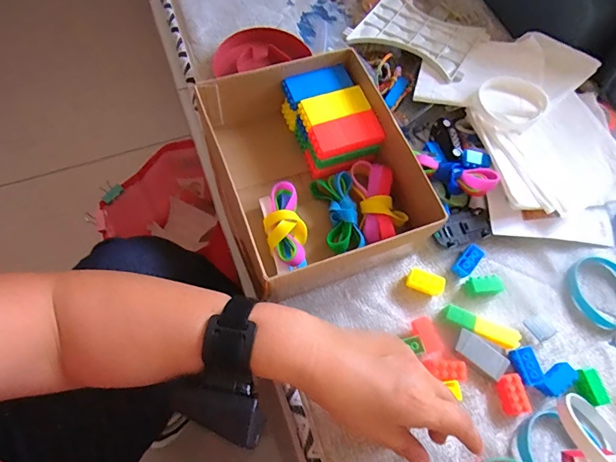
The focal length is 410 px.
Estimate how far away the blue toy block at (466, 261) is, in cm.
41.2
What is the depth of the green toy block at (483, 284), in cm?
40.5
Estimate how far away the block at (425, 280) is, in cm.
40.2
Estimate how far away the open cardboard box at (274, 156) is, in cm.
41.1
